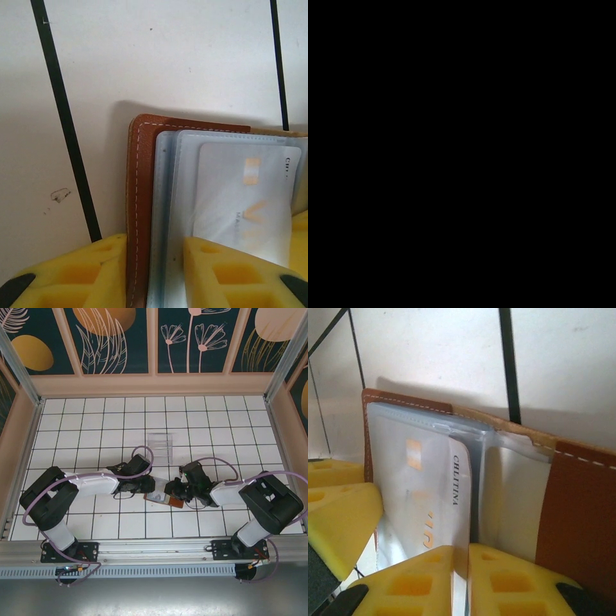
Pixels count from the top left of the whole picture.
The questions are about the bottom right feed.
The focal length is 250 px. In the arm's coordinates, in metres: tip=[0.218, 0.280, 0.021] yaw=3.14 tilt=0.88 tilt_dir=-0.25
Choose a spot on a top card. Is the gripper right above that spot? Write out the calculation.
Top card: at (432, 494)
Spot straight below the gripper: (460, 558)
Offset right in the picture ~ -0.011 m
Offset up in the picture ~ 0.023 m
Picture right, in the arm's axes = (cos(yaw), sin(yaw)) = (cos(3.14), sin(3.14)) = (-1.000, 0.002)
Picture up, in the arm's axes = (-sin(yaw), cos(yaw)) = (-0.002, -1.000)
Move = offset right * picture right + offset up * picture up = -0.011 * (-1.000, 0.002) + 0.023 * (-0.002, -1.000) = (0.011, -0.023) m
Target = tip + move = (0.218, 0.280) + (0.011, -0.023) = (0.229, 0.257) m
Length of the move = sqrt(0.011**2 + (-0.023)**2) = 0.025 m
Lined up (within 0.02 m)? 0.025 >= 0.02, so no
